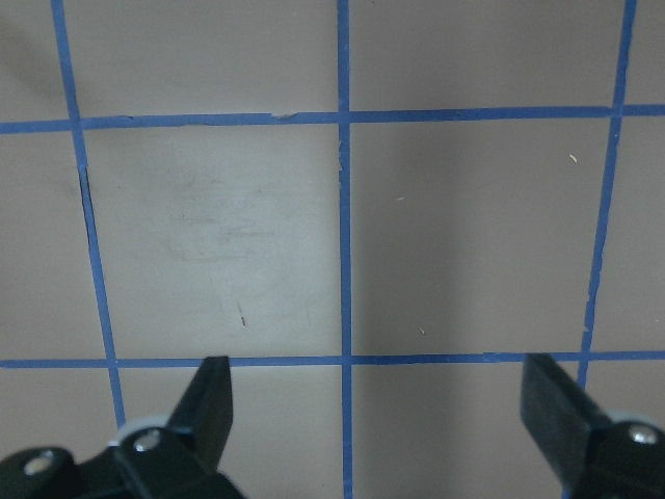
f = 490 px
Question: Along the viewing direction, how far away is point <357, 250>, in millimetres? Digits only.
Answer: 461

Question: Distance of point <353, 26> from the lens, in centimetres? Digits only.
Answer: 40.8

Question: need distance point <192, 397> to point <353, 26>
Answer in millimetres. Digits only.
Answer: 367

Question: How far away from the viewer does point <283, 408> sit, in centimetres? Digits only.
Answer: 50.8

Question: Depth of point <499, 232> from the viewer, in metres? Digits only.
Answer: 0.455

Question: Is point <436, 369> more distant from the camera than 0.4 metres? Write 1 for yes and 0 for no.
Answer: 1

